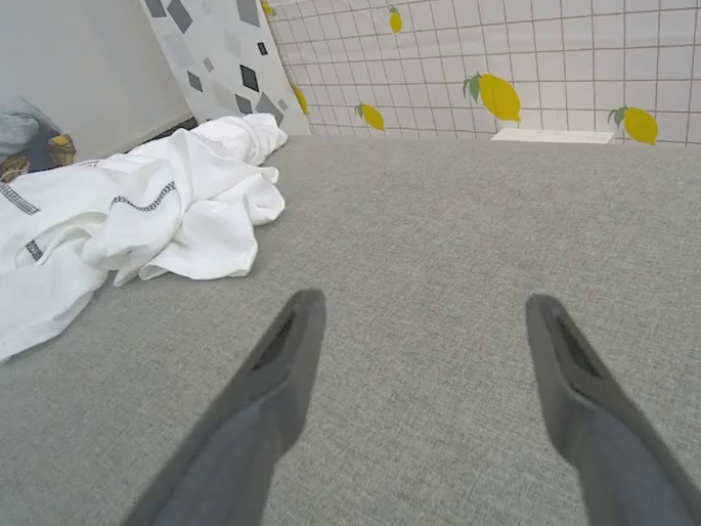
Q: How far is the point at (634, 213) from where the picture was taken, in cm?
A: approximately 26.7 cm
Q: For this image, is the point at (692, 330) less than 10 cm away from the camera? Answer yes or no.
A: no
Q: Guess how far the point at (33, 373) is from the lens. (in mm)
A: approximately 331 mm
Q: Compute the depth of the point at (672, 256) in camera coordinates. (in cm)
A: approximately 22.8 cm
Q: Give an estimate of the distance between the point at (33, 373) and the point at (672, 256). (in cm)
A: approximately 37.2 cm
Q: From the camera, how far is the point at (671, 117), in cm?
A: approximately 74.5 cm
